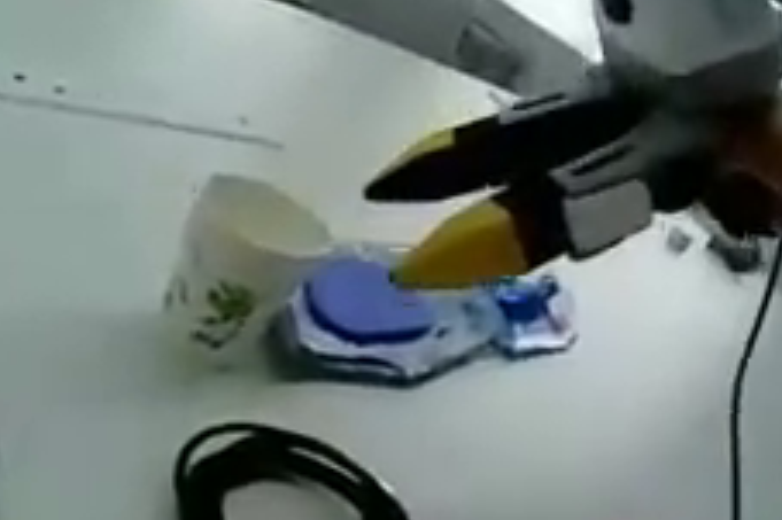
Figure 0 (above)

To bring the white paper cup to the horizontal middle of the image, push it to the right.
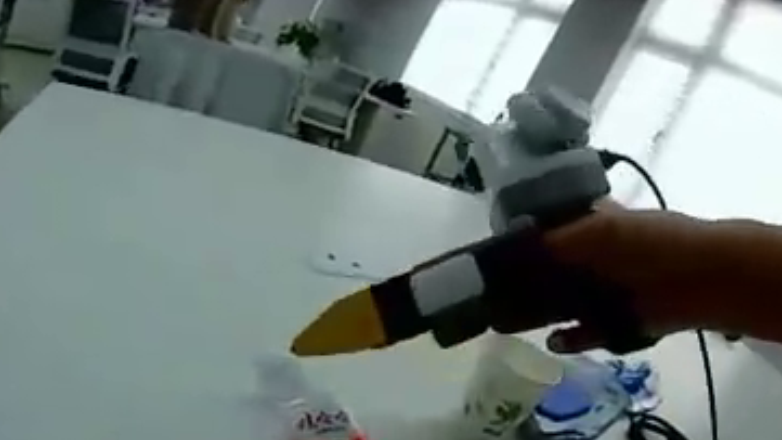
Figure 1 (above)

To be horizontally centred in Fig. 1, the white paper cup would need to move left.
